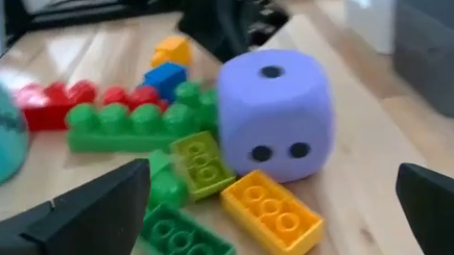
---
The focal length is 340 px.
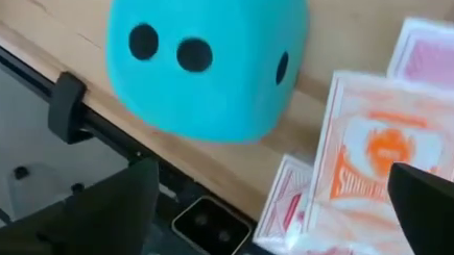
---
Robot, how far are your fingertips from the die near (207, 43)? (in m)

Close to 0.063 m.

